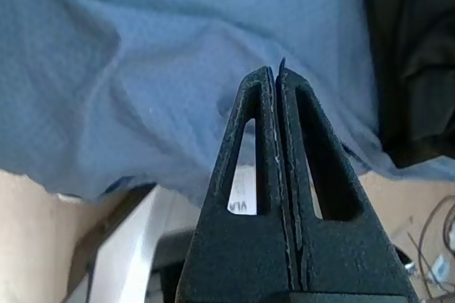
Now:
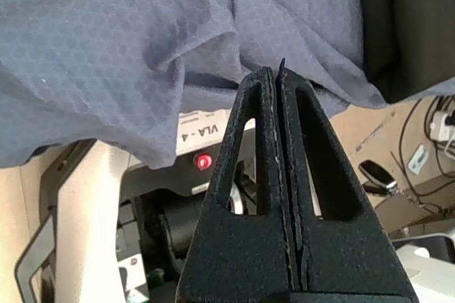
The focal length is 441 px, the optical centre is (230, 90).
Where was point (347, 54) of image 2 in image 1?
[367, 124]
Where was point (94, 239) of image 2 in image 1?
[124, 301]
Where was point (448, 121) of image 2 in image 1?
out of view
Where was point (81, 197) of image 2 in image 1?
[117, 260]
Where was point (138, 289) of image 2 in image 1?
out of view
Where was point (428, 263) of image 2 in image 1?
out of view
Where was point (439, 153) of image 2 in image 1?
out of view
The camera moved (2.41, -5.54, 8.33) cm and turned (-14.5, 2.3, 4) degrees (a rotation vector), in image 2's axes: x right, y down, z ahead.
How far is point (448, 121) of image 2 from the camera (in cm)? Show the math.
Same point in image 1: out of view, so can't triangulate
Depth by eye: about 130.1 cm
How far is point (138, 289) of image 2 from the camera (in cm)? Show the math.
Same point in image 1: out of view, so can't triangulate
Depth by eye: about 71.4 cm
